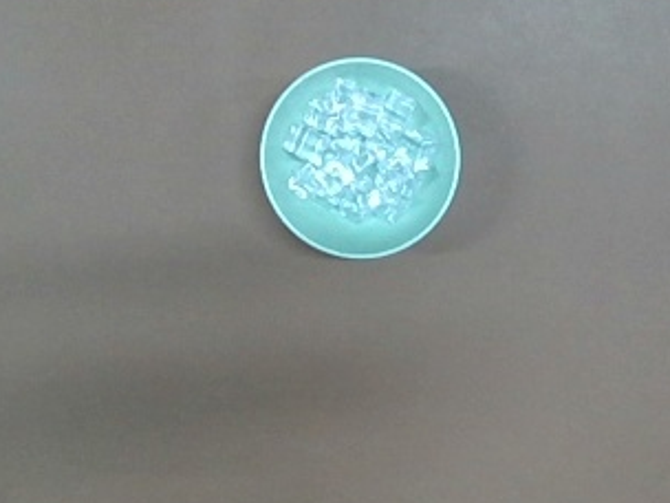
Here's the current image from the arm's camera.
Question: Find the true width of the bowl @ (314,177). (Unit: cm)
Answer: 13.6 cm

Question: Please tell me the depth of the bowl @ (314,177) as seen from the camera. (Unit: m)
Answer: 0.604 m

